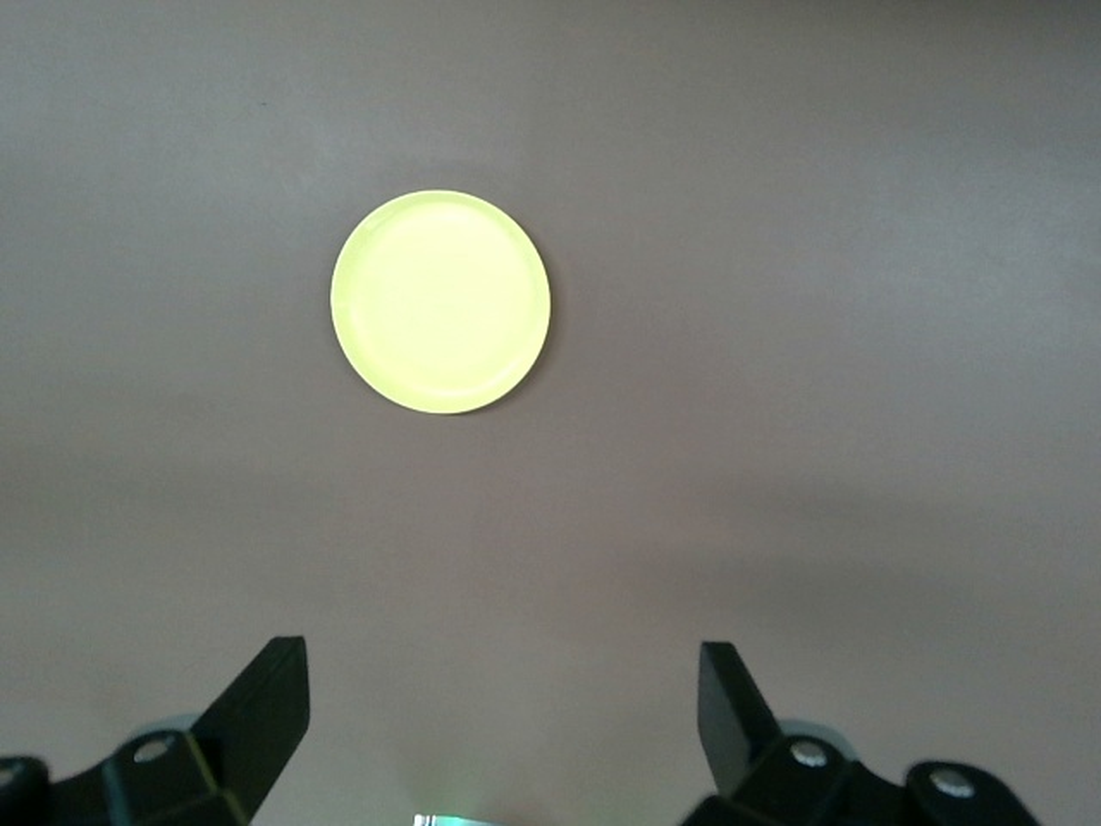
* **the yellow plate span across (meters):** 0.19
* **camera-to-yellow plate distance (meters):** 0.57
